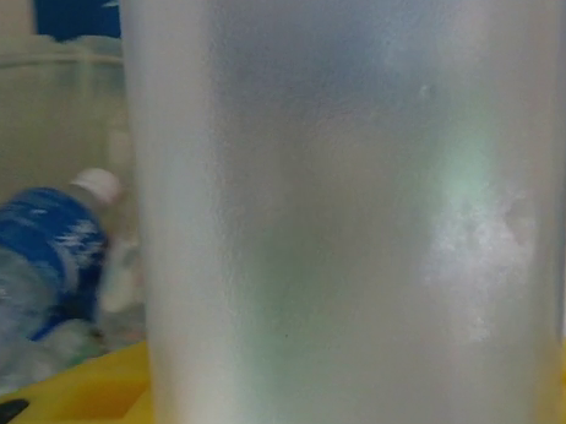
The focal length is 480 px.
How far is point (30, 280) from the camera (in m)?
0.259
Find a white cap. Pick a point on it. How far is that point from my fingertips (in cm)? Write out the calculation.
Where the fingertips would meet: pixel (360, 346), depth ≈ 9.4 cm
White cap: pixel (97, 180), depth ≈ 32.5 cm
Ahead = object depth - fingertip depth = 32.5 - 9.4 = 23.1 cm
Right of the fingertips ≈ -17.4 cm
Down from the fingertips ≈ -2.6 cm
Distance = √(ahead² + right² + down²) = √(23.1² + (-17.4)² + (-2.6)²) = 29.0 cm
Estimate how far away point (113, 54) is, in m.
0.311
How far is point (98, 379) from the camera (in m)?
0.069
